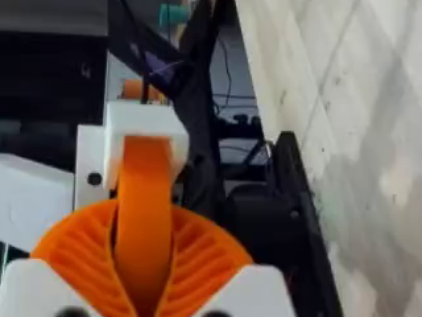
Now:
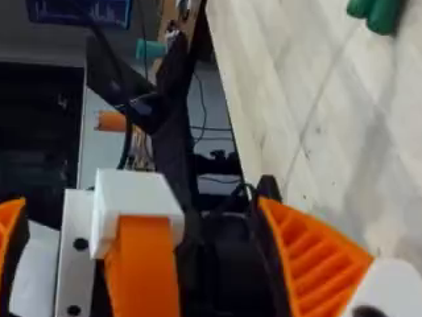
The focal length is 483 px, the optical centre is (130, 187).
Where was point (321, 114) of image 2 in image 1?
[340, 64]
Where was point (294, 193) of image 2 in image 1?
[313, 147]
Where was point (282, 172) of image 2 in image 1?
[301, 127]
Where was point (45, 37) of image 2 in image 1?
[67, 5]
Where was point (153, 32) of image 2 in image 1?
out of view
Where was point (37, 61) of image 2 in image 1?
[60, 30]
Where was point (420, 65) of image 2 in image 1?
out of view
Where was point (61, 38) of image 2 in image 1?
[83, 6]
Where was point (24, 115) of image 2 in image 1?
[47, 85]
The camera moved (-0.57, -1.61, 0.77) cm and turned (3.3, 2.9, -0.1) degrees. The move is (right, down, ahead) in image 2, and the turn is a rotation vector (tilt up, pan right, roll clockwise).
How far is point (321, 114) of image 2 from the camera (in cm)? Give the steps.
Match in image 1: (340, 64)
Lens distortion: small
Corrected for the turn = (340, 64) rotated by (-3.3, -2.9, 0.1) degrees = (309, 96)
Parallax in y = 96 - 114 = -18 px
Pixels from centre = 96 - 187 = -91 px
Depth = (focal length · move down - pixels from centre · move ahead) / parallax = (483 · (-1.61) - (-91) · 0.77) / (-18) = (-777.63 - (-70.07)) / (-18) = -707.56 / (-18) = 39.3 cm
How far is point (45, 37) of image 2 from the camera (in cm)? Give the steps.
Match in image 1: (67, 5)
Lens distortion: small
Corrected for the turn = (67, 5) rotated by (-3.3, -2.9, 0.1) degrees = (44, 35)
Parallax in y = 35 - 37 = -2 px, too small to triangulate
Depth by eye ≈ 279.0 cm
